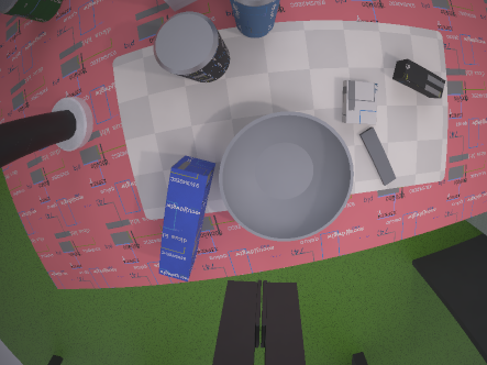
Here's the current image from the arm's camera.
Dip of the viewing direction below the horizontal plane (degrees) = 72
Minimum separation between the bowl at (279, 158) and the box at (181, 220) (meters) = 0.012
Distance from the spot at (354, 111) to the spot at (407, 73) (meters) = 0.102
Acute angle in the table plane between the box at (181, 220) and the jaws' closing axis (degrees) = 76
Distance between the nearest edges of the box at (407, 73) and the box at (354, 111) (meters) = 0.036
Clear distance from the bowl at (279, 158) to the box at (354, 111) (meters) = 0.034
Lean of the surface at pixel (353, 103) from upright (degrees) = 90
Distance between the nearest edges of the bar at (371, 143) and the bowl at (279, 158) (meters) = 0.052
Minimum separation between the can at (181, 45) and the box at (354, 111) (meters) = 0.162
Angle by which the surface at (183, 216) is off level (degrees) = 0
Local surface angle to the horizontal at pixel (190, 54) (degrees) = 0
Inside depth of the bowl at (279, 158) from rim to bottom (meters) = 0.047
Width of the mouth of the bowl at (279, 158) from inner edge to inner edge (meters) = 0.170
